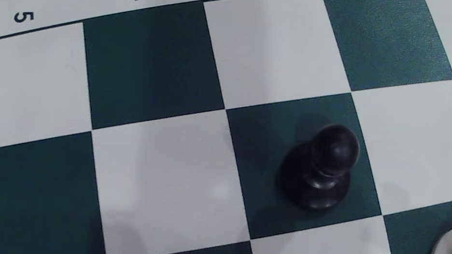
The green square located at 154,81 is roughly 3.6 centimetres across.
